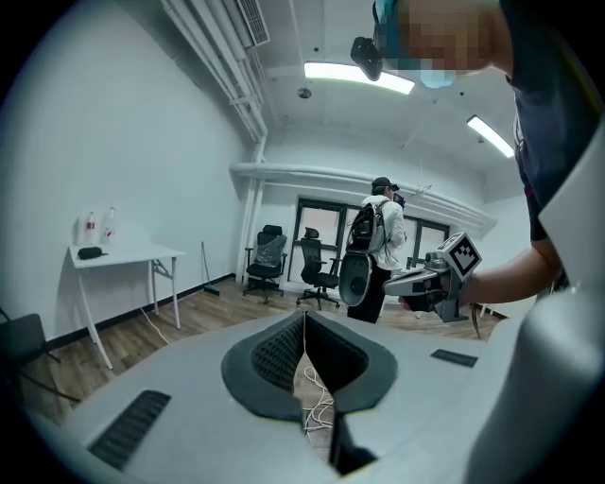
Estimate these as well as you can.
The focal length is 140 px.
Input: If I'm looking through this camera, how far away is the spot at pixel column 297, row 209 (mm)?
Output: roughly 2852 mm
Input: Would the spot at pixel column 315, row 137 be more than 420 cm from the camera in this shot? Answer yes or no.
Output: no
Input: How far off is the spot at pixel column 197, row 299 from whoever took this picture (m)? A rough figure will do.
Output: roughly 1.60 m
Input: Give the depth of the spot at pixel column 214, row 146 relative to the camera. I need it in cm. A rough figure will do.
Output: roughly 166 cm
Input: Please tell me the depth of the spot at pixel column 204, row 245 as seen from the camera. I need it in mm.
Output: roughly 1904 mm
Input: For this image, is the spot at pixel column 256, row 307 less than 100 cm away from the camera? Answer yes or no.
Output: no
